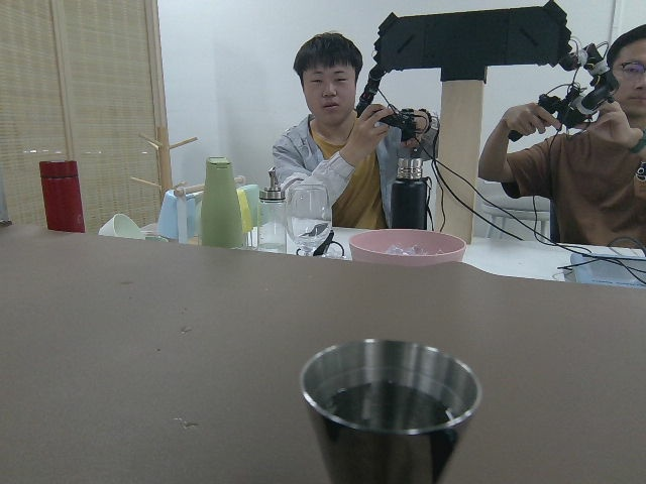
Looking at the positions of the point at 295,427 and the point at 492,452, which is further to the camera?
the point at 295,427

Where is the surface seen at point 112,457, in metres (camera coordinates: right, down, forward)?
(-0.120, 0.121, 0.266)

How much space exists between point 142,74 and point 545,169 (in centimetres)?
155.7

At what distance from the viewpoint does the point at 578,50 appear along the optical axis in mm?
1066

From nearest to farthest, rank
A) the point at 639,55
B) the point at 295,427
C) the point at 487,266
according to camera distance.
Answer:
the point at 295,427
the point at 487,266
the point at 639,55

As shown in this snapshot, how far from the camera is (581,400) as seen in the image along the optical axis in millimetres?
322

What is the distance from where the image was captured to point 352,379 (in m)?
0.145

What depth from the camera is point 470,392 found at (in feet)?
0.410

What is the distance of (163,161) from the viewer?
1.181 m

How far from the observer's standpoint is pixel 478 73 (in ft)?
3.594

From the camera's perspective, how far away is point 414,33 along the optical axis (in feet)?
3.688

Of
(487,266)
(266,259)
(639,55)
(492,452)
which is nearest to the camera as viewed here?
(492,452)

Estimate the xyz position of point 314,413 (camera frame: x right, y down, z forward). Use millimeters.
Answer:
(-2, 41, 114)

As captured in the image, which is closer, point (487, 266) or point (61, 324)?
point (61, 324)

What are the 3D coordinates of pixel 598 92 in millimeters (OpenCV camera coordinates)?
(624, -347, 1063)

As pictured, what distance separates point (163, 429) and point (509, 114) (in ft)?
4.026

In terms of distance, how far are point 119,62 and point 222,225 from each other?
1.351 meters

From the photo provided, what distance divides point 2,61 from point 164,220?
89.3cm

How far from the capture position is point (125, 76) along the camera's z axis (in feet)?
5.974

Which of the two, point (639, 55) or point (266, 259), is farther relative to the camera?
point (639, 55)

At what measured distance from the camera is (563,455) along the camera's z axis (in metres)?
0.267

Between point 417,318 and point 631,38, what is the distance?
1.373 metres

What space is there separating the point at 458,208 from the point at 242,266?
2.348 feet
